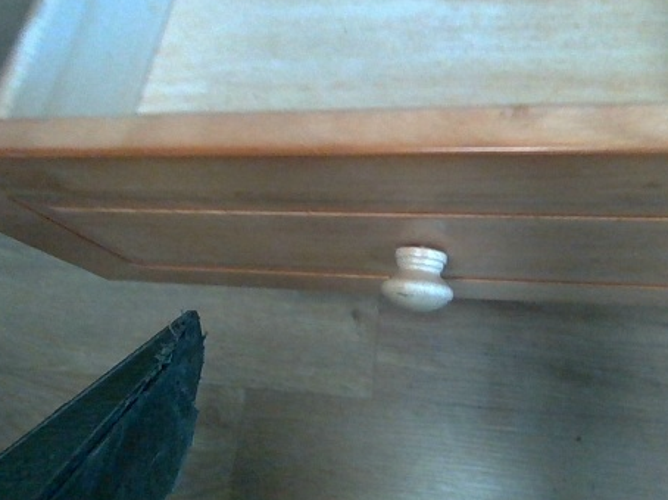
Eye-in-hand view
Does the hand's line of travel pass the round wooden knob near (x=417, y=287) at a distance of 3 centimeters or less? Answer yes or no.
no
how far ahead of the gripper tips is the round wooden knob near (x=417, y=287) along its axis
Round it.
approximately 8 centimeters
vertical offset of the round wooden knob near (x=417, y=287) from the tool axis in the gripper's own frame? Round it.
down: 5 centimeters
